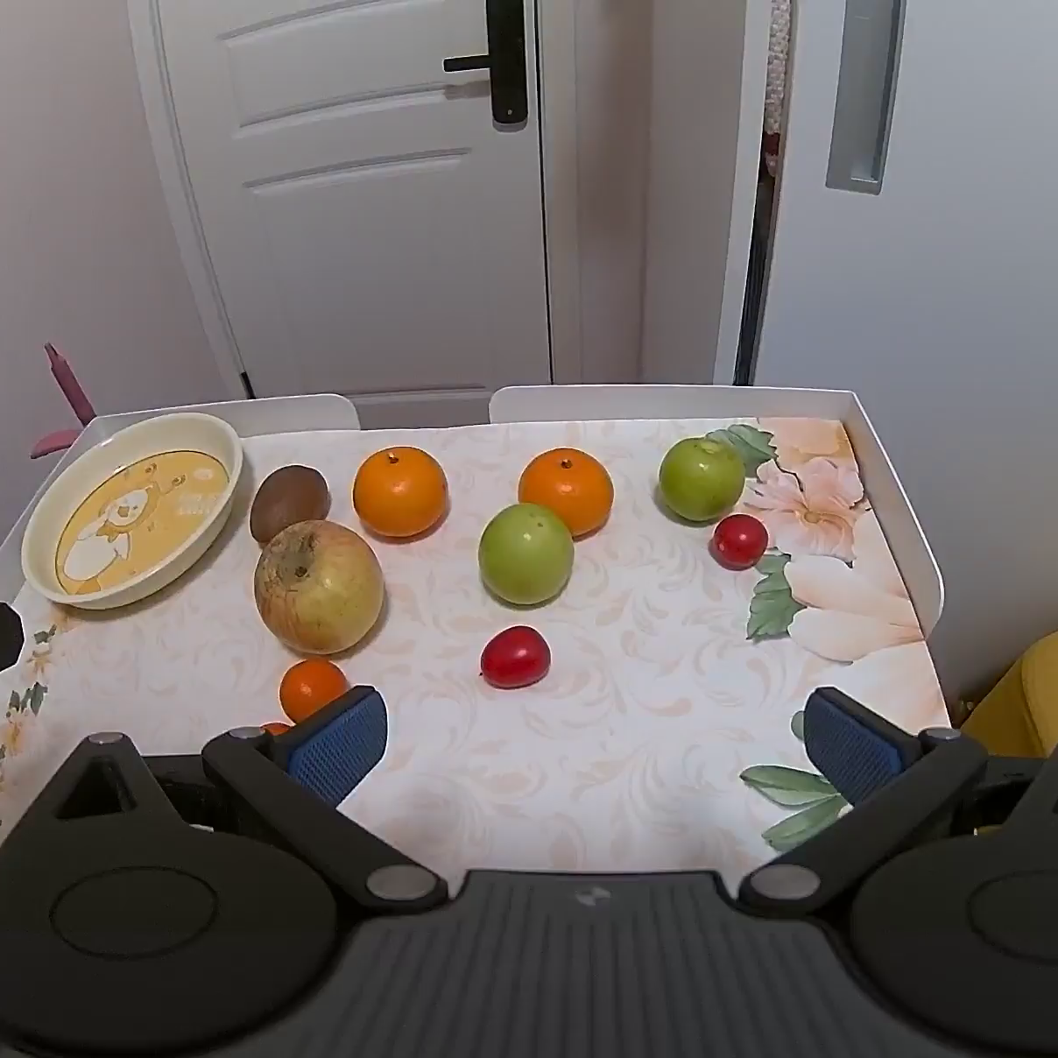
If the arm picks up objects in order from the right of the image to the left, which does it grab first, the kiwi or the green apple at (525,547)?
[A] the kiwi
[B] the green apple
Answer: [B]
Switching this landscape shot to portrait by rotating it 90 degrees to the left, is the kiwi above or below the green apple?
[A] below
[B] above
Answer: [A]
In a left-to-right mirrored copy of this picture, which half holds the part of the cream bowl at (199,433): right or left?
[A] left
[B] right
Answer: [B]
